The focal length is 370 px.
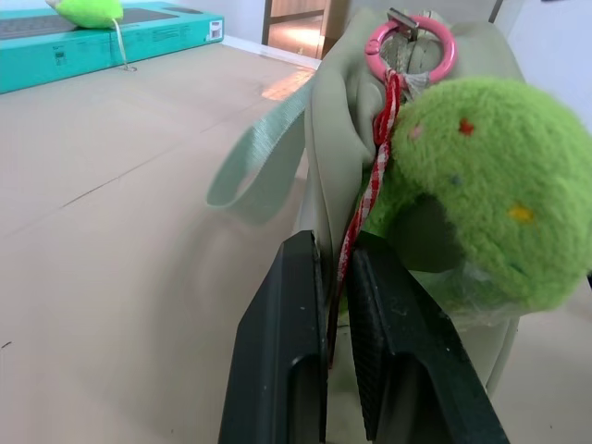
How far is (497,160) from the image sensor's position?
0.209 ft

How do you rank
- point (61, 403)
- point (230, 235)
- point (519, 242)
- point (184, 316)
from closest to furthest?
point (519, 242) < point (61, 403) < point (184, 316) < point (230, 235)

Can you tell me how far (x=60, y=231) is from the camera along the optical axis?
9.52 inches

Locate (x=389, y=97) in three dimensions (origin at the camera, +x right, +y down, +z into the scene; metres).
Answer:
(0.022, -0.030, 0.088)

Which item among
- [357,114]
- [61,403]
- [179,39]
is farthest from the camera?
[179,39]

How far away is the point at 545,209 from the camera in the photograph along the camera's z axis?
5.9cm

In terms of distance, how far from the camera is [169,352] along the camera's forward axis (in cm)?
18.4

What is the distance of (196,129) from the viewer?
39.2 cm

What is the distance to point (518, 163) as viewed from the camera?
0.061 m

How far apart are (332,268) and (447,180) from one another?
0.030 m

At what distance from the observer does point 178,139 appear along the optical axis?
37.1cm

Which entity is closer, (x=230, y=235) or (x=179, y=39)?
(x=230, y=235)

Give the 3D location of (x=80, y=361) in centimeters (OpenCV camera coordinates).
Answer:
(-10.5, 6.7, 17.3)

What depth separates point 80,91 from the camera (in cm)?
43.1

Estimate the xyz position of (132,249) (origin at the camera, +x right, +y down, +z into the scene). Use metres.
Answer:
(-0.108, 0.018, 0.238)

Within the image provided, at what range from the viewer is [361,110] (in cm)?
9.4

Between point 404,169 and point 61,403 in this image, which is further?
point 61,403

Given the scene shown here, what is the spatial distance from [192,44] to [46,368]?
636 mm

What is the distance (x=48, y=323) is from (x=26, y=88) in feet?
1.178

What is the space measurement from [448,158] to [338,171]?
0.080 ft

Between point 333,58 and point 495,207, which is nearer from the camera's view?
point 495,207

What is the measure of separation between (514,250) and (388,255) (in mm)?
23

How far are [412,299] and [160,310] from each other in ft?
0.569
